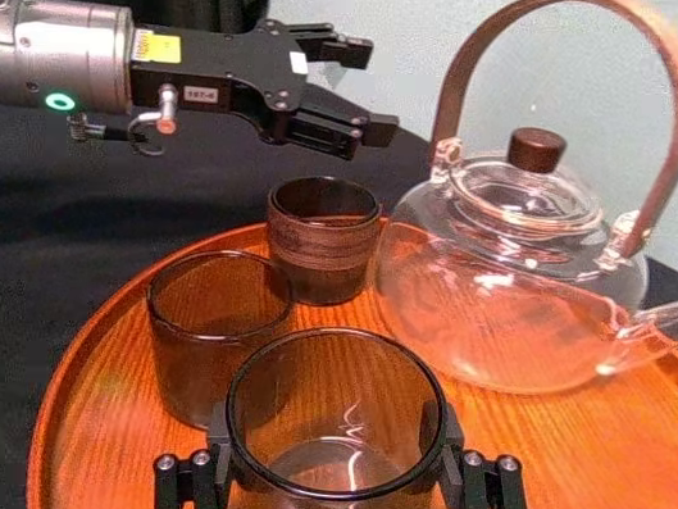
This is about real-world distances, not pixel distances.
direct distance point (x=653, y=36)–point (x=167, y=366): 23.9 centimetres
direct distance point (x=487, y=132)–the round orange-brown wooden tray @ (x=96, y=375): 45.4 centimetres
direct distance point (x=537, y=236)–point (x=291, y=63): 17.0 centimetres
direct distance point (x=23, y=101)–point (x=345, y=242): 19.3 centimetres
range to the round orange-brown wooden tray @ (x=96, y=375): 25.1 centimetres
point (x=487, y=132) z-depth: 55.0 centimetres
